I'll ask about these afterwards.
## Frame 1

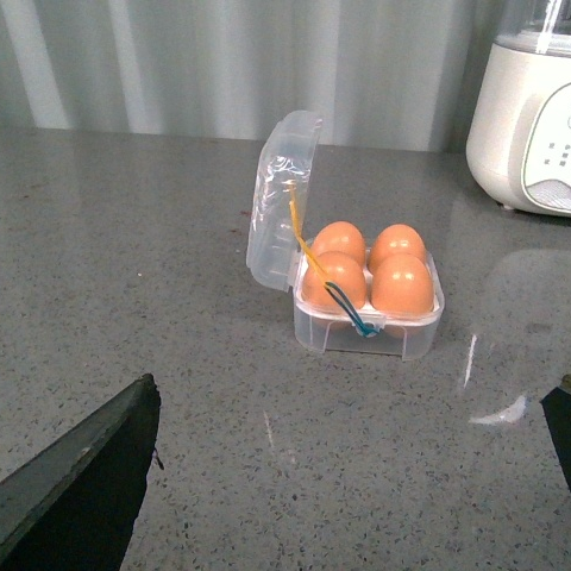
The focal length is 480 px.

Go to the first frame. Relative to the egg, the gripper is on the left.
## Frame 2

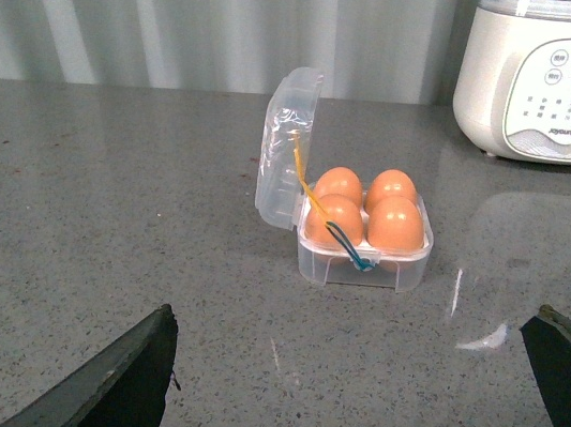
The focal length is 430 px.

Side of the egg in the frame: right.
